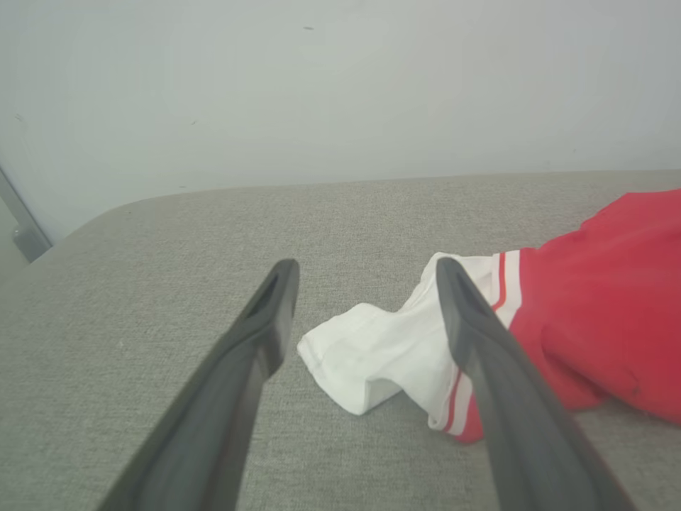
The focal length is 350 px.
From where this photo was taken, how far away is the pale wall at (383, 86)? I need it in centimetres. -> 51.7 centimetres
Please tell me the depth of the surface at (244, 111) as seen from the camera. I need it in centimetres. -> 56.8 centimetres
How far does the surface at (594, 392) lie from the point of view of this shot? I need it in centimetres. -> 15.7 centimetres
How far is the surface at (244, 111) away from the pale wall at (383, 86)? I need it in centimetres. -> 22.6 centimetres
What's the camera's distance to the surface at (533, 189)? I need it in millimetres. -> 358 millimetres
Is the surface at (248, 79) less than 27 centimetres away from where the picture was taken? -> no
